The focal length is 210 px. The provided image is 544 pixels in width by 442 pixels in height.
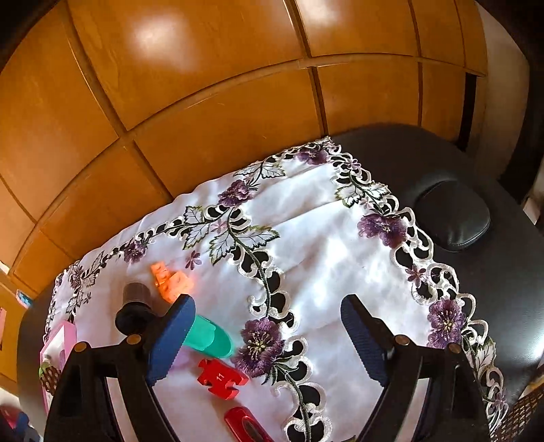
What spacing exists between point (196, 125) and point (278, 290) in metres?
0.331

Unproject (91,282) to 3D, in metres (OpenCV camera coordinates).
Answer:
(-0.356, 0.090, 0.306)

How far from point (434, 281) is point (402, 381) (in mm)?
177

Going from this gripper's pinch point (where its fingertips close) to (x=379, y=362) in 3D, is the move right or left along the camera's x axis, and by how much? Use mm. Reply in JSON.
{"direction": "right", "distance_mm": 43}

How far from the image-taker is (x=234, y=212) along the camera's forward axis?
30.5 centimetres

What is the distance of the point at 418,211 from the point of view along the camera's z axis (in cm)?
22.0

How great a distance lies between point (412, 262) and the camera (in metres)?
0.187

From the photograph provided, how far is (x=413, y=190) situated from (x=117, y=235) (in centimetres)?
55.9

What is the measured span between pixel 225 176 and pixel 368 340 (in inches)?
14.20

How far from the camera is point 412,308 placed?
159mm

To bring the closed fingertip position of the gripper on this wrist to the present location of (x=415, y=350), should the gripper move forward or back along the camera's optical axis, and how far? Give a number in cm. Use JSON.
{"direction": "back", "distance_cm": 7.1}

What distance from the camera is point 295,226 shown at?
260 mm

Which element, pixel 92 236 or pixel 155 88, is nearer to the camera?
pixel 155 88

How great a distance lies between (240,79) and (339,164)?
0.240 m

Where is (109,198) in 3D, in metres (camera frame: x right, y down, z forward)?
(-0.354, -0.089, 0.368)

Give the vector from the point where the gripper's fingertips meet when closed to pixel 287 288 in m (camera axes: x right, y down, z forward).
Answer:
(0.020, 0.017, 0.085)

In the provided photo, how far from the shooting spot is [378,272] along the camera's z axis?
0.638 ft

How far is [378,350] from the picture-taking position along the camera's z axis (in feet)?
0.214

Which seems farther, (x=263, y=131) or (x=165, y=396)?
(x=263, y=131)

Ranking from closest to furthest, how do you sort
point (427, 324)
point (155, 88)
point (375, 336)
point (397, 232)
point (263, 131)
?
point (375, 336) → point (427, 324) → point (397, 232) → point (155, 88) → point (263, 131)

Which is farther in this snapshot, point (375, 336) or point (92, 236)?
point (92, 236)

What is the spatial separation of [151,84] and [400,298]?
0.477m

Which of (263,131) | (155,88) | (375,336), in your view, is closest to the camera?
(375,336)

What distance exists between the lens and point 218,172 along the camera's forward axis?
16.85 inches

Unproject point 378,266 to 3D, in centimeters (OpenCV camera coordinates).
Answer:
(11.7, 3.0, 19.8)

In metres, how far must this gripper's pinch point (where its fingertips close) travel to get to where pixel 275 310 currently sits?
0.083

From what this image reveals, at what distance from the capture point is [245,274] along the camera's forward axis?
240 mm
